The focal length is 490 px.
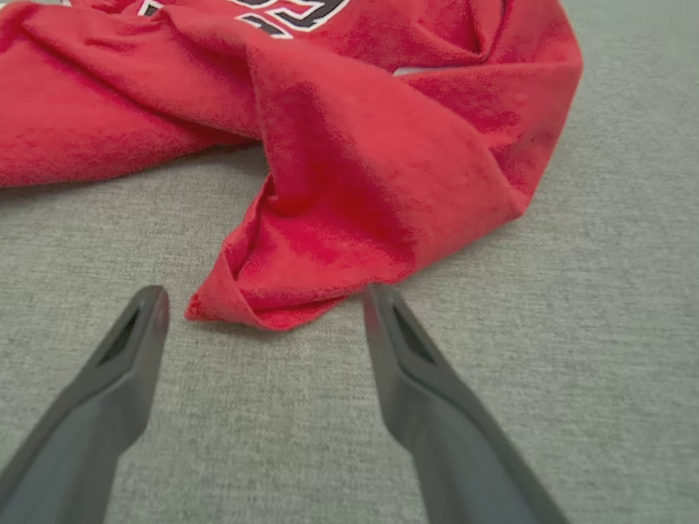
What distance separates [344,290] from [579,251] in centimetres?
8.3

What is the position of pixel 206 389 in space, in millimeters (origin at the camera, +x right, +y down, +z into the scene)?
(-38, 34, 127)

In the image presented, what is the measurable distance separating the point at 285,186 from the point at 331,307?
0.04m

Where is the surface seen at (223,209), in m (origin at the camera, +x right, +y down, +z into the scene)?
(-0.044, -0.019, 0.168)

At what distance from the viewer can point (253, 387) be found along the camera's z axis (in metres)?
0.13

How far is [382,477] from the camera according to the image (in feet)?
0.40

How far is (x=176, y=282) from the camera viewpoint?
0.15 metres

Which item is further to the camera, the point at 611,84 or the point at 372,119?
the point at 611,84

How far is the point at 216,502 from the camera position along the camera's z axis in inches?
4.38

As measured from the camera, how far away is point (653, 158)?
0.22m

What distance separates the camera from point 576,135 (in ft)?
0.73

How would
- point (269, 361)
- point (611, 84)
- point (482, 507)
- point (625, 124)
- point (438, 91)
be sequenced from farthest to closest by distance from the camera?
1. point (611, 84)
2. point (625, 124)
3. point (438, 91)
4. point (269, 361)
5. point (482, 507)

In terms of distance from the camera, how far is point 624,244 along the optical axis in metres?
0.18

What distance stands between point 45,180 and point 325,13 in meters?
0.13

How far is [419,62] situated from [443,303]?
82 mm

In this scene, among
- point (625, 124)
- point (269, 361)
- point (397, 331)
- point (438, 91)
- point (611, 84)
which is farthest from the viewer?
point (611, 84)

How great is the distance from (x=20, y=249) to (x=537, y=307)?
16.5 centimetres

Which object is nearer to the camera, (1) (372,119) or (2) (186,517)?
(2) (186,517)

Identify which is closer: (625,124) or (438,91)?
(438,91)

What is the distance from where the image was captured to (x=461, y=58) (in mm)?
168

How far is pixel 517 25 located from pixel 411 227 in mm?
77

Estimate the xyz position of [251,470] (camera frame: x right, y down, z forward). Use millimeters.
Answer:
(-23, 51, 117)

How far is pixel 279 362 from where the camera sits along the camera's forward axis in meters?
0.14
